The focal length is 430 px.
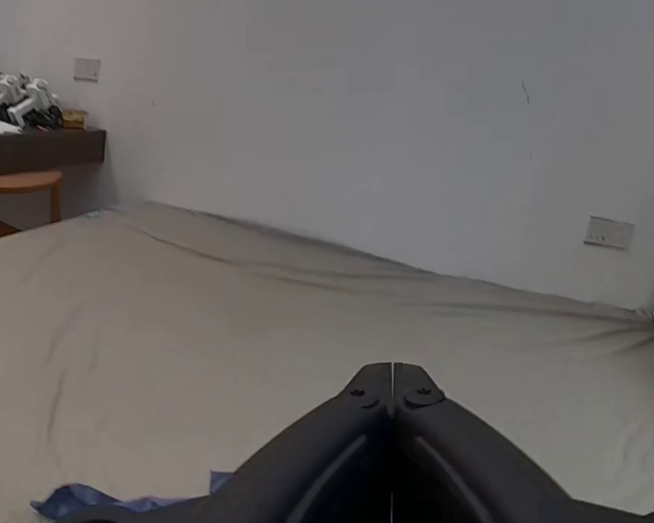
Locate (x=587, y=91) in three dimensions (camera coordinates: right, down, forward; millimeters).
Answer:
(829, -528, 1104)

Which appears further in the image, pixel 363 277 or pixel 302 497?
pixel 363 277

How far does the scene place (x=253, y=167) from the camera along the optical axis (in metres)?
1.501

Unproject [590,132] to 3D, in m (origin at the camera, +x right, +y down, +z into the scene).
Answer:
(0.847, -0.399, 1.139)

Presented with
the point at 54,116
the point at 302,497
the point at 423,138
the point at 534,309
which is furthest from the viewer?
the point at 54,116

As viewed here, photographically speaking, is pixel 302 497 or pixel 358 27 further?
pixel 358 27

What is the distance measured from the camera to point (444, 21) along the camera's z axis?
1169 millimetres

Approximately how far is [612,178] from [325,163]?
3.228 feet

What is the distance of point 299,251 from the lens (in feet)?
4.558

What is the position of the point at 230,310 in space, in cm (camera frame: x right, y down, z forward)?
(-22.3, 11.5, 97.5)

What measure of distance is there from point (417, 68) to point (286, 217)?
2.262 feet

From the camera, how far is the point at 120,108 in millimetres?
1603

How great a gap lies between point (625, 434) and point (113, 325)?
1.025 m

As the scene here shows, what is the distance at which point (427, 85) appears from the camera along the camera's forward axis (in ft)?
4.098

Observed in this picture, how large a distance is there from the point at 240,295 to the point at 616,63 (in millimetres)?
1346

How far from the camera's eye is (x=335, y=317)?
3.362 feet

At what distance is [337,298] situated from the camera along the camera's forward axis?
112.1 centimetres

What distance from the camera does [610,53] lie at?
1.040 metres

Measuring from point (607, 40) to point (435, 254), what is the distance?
3.096ft

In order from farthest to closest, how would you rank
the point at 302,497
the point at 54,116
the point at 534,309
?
the point at 54,116 > the point at 534,309 > the point at 302,497

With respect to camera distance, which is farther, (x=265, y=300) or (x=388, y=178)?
(x=388, y=178)

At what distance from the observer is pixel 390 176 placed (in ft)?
4.498

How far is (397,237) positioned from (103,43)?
150.1cm
